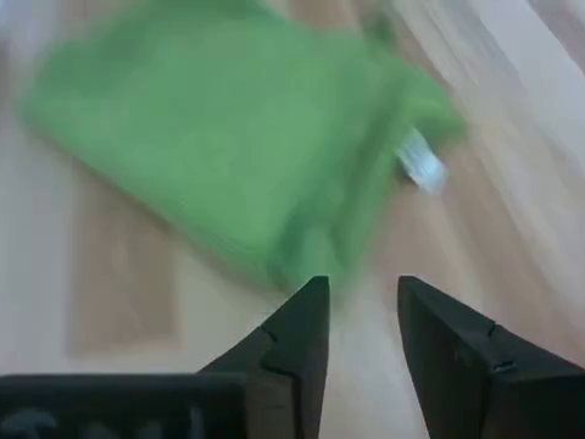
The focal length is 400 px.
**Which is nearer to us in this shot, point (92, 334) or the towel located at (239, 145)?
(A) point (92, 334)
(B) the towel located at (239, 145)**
(A)

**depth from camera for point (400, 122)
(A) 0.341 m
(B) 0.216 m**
(B)

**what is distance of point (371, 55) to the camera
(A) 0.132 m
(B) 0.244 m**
(B)

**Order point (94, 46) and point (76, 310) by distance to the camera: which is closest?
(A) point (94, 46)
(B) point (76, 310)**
(B)

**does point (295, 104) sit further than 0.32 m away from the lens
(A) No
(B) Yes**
(A)

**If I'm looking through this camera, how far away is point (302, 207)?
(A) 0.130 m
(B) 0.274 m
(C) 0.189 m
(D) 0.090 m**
(C)

